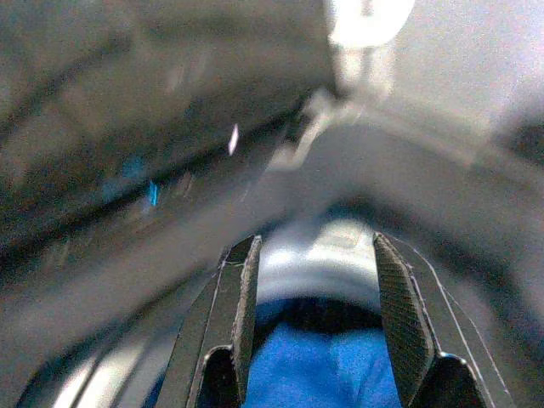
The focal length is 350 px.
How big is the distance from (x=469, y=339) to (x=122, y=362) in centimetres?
26.4

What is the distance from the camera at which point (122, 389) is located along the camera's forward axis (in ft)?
0.853

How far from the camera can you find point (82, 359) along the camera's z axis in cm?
25.4

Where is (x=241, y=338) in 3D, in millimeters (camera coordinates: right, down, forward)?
(-7, 30, 76)

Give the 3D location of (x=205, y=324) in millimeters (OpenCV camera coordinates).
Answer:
(-15, 26, 73)

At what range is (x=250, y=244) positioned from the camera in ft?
0.334

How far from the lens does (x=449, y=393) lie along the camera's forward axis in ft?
0.224

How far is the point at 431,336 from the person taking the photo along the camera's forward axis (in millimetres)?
68

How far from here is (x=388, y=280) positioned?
0.094m

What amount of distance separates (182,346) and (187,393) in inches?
0.40

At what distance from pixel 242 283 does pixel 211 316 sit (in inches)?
0.45

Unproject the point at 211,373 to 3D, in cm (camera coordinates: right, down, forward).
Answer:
(-1.3, 3.4, 6.9)

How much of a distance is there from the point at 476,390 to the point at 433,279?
2.6 centimetres

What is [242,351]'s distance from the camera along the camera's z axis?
0.254ft

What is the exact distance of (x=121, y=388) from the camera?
0.260 meters

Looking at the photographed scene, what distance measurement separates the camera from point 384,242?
0.102 meters
